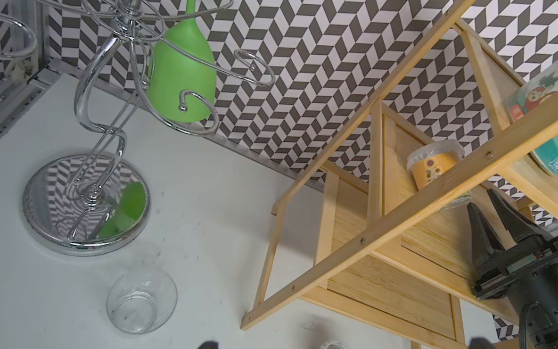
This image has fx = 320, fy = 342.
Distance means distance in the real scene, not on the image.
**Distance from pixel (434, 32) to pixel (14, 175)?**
58.2 cm.

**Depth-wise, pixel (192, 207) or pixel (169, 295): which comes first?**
Pixel (169, 295).

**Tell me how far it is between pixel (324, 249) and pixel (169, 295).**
23.3 cm.

